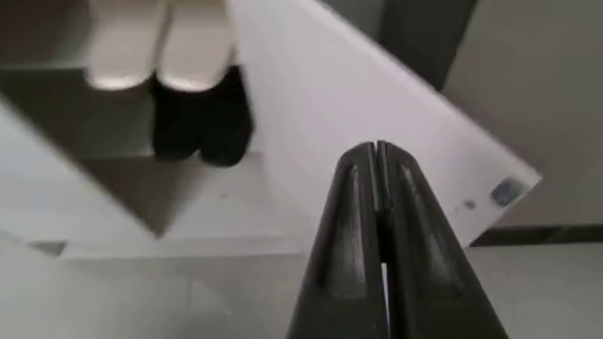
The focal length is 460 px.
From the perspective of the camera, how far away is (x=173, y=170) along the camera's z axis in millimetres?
954

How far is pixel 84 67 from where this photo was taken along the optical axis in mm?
543

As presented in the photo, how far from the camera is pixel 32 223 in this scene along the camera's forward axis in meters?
0.882

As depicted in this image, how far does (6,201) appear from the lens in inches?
30.61

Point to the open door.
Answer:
[334, 73]

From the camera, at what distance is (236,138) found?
0.732 metres
